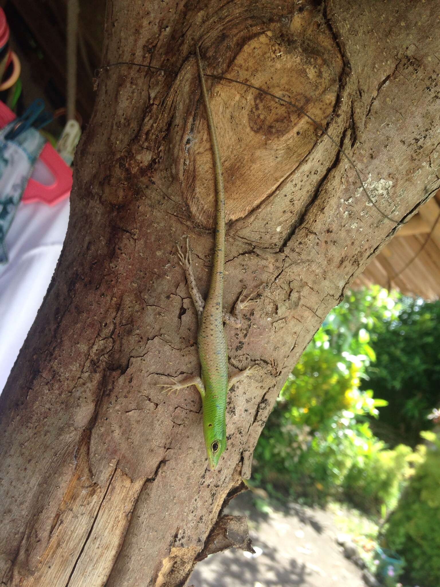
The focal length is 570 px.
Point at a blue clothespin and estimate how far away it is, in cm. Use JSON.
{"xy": [30, 119], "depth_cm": 74.0}
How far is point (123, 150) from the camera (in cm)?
52.8
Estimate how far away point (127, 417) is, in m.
0.515
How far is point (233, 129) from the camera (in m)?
0.507
